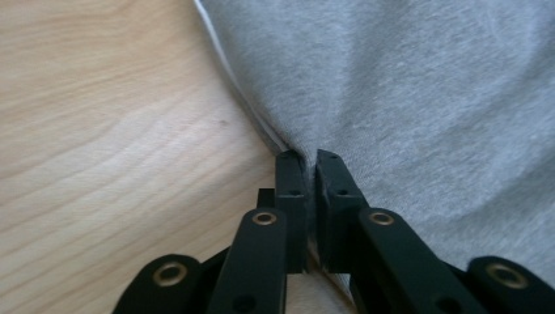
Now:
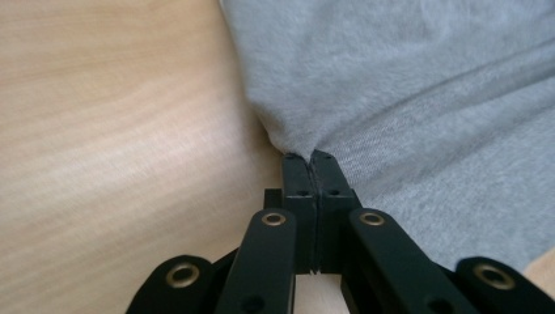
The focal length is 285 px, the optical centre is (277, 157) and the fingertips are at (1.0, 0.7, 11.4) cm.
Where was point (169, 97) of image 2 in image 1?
[160, 128]
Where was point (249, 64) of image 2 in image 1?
[247, 72]
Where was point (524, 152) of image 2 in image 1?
out of view
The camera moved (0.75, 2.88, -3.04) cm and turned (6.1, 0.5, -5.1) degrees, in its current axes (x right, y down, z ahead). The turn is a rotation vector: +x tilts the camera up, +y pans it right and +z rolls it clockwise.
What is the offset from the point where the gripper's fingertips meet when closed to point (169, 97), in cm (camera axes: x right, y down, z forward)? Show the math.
In image 1: (160, 128)
Lens distortion: small
With the camera's turn undone = (160, 128) rotated by (-6.1, -0.5, 5.1) degrees = (160, 148)
Shift in y = 148 - 97 = 51 px
Pixels from centre = 148 - 157 = -9 px
Depth = (focal length · move down - pixels from centre · move ahead) / shift = (285 · 2.88 - (-9) · (-3.04)) / 51 = (820.8 - 27.36) / 51 = 793.44 / 51 = 15.6 cm
Right of the camera = (x - centre x) · depth / focal length = (169 - 277) · 15.6 / 285 = -5.9 cm
Down from the camera = (y - centre y) · depth / focal length = (97 - 157) · 15.6 / 285 = -3.3 cm
Offset = (right, down, depth) - fingertips = (-5.9, -3.3, 15.6) - (1.0, 0.7, 11.4) = (-6.9, -4.0, 4.2) cm
Is that point where the fingertips would close? no
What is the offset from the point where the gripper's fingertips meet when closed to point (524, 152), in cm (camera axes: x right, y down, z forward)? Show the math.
In image 1: out of view, so can't triangulate
Estimated depth ≈ 17.9 cm
Right of the camera ≈ 15.7 cm
Down from the camera ≈ -0.3 cm
Offset = (right, down, depth) - fingertips = (15.7, -0.3, 17.9) - (1.0, 0.7, 11.4) = (14.7, -1.0, 6.5) cm
Is that point where the fingertips would close? no
